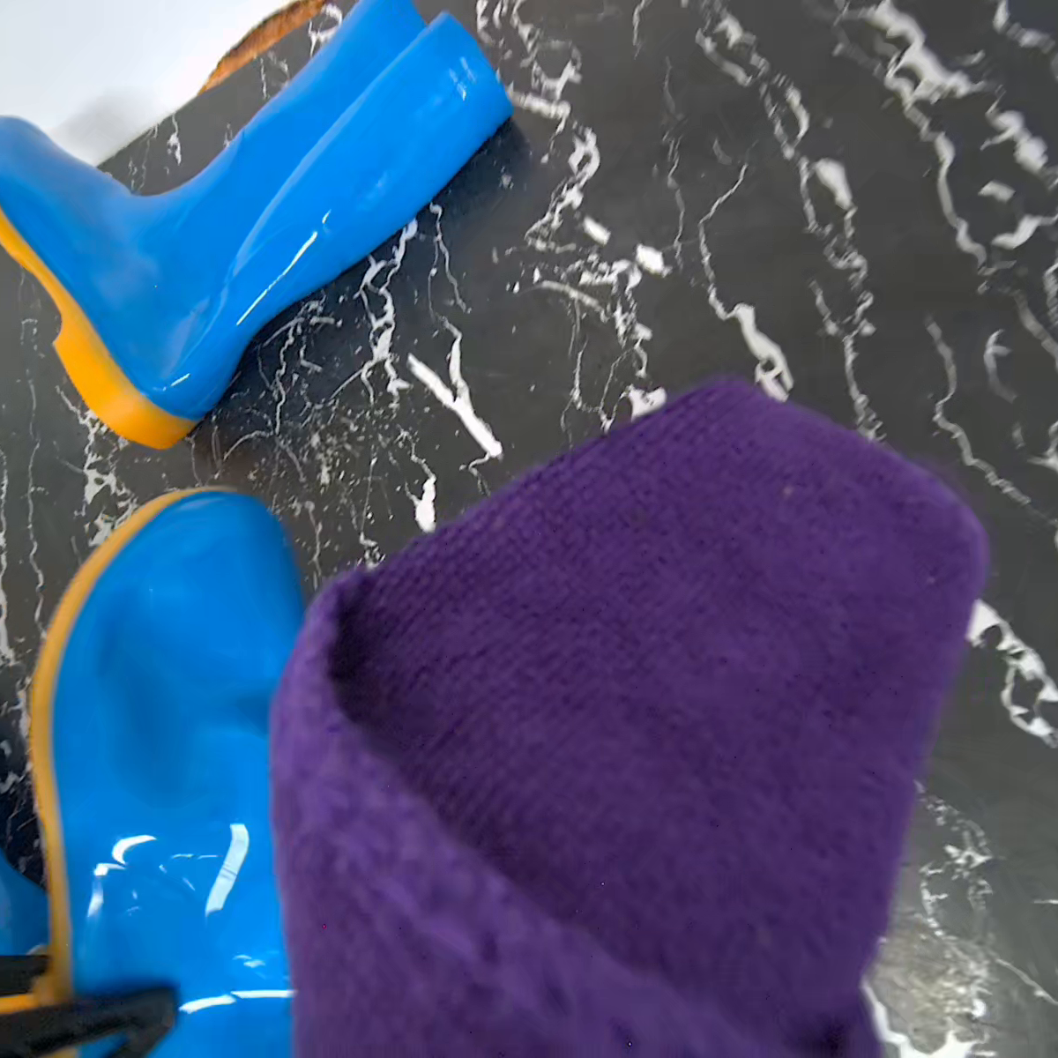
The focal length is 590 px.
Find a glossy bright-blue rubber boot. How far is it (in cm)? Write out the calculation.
Location: (167, 273)
Opposite edges: (51, 296), (482, 55)
Apparent size = sqrt((482 - 51)^2 + (296 - 55)^2) = 494 px
Physical size: about 26.6 cm
Depth = focal length * physical size / apparent size = 590 * 26.6 / 494 = 31.8 cm
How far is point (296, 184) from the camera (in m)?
0.315
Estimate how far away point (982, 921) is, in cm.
21.2
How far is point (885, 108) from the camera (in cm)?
27.0
